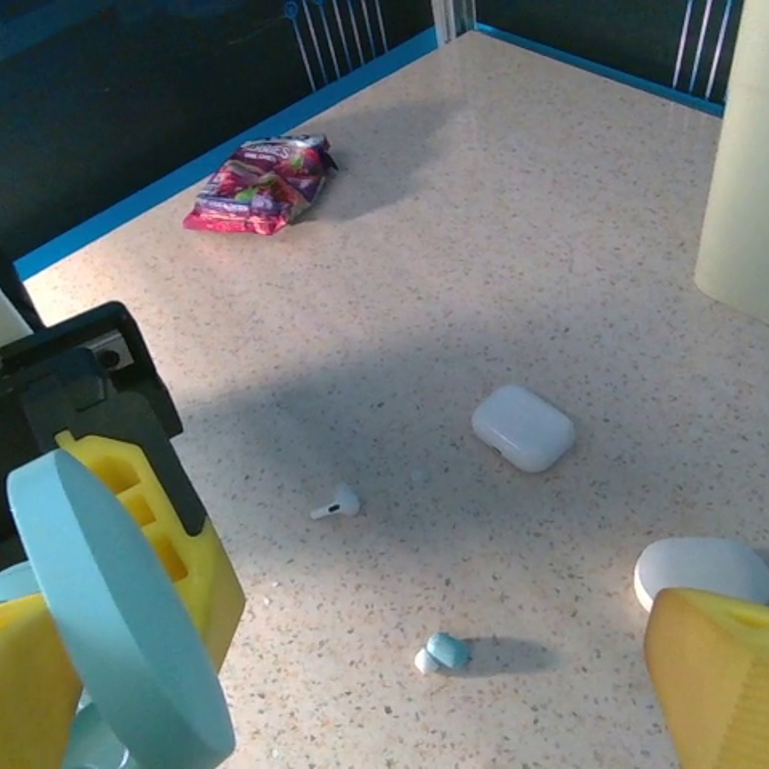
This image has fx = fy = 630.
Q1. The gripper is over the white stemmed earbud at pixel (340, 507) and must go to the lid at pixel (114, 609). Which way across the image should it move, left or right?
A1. left

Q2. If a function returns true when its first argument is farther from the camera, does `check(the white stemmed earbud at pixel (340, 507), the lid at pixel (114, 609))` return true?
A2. yes

